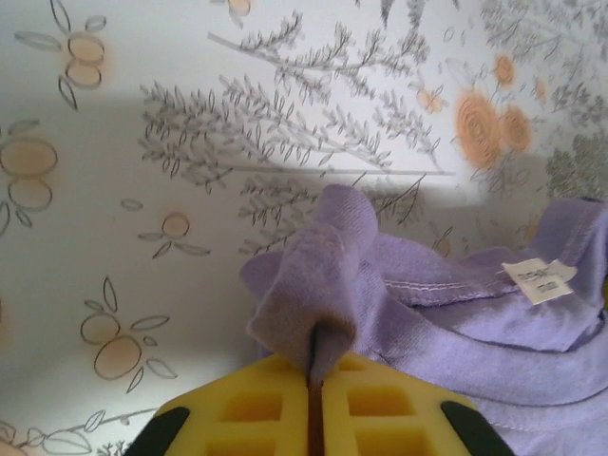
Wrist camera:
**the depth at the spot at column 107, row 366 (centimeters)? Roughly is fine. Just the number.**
11

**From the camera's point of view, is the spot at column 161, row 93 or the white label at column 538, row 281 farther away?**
white label at column 538, row 281

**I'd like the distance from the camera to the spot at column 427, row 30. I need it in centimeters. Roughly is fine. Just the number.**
20

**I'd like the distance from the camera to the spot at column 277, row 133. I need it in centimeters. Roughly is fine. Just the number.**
14

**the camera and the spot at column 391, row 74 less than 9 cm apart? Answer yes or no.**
No

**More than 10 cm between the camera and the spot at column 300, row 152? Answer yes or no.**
Yes

